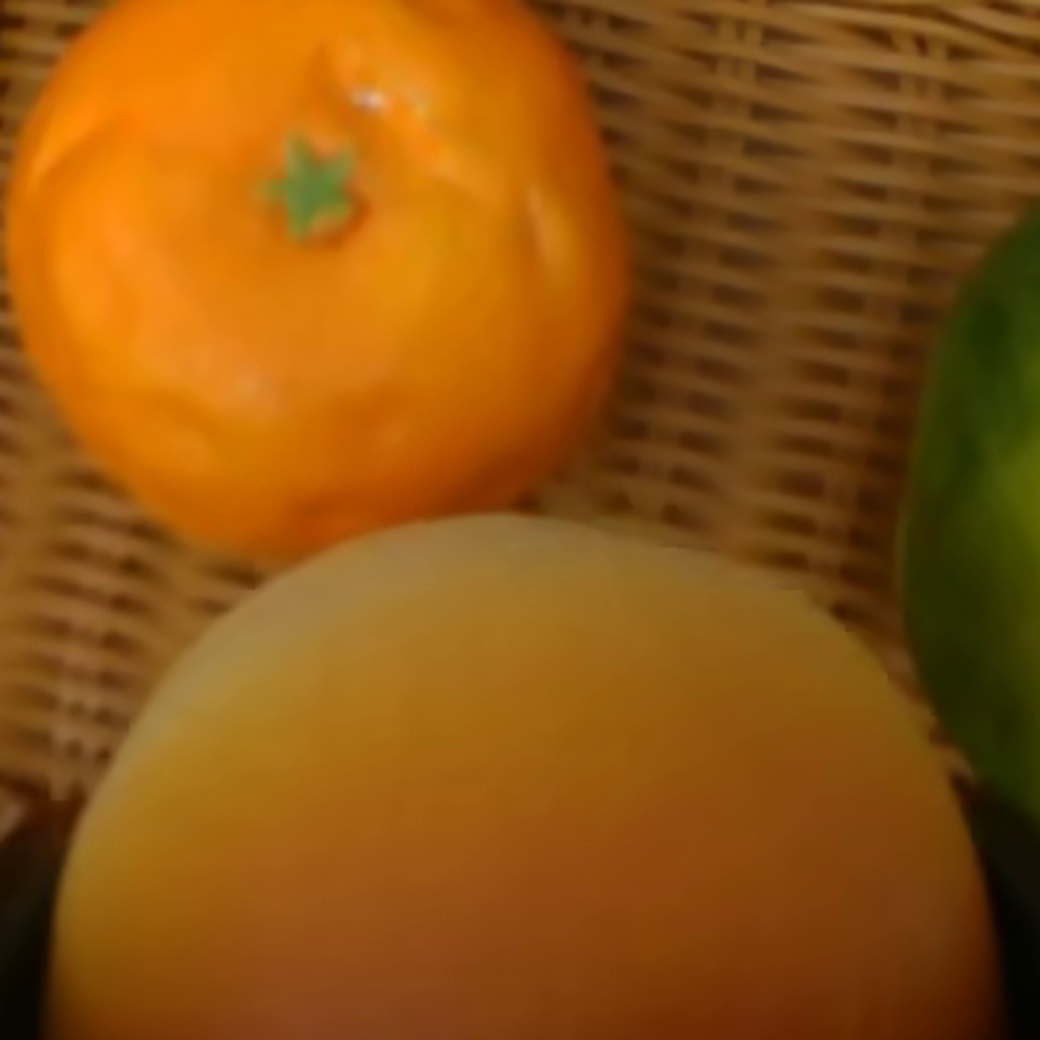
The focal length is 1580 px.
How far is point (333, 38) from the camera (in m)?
0.18
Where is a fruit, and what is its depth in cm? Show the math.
Location: (317, 227)
Opposite edges: (15, 300), (603, 159)
Apparent size = √((603 - 15)² + (300 - 159)²) = 605 px
Physical size ≈ 7.2 cm
Distance = focal length × physical size / apparent size = 1580 × 7.2 / 605 = 18.8 cm
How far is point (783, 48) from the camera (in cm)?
22.0
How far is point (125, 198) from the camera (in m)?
0.18
